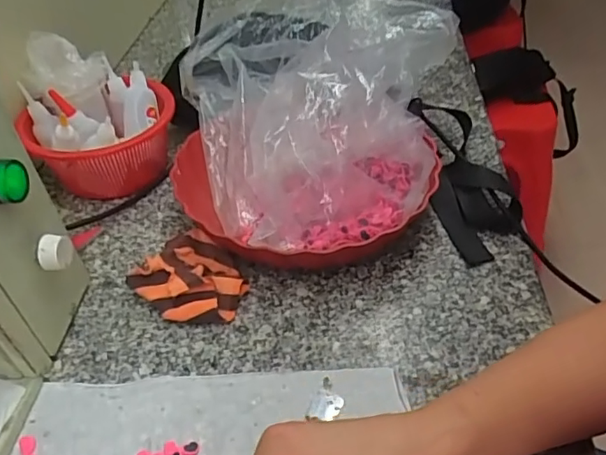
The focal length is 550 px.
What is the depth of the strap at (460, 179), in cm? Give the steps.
Edges: (408, 108), (493, 256)
Physical span ≈ 17.2 cm
Apparent span = √((493 − 408)² + (256 − 108)²) = 171 px
Distance = focal length × physical span / apparent span = 550 × 17.2 / 171 = 55.3 cm
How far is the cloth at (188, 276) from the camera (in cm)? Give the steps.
Edges: (159, 250), (231, 322)
Physical span ≈ 8.6 cm
Apparent span = √((231 − 159)² + (322 − 250)²) = 102 px
Distance = focal length × physical span / apparent span = 550 × 8.6 / 102 = 46.4 cm
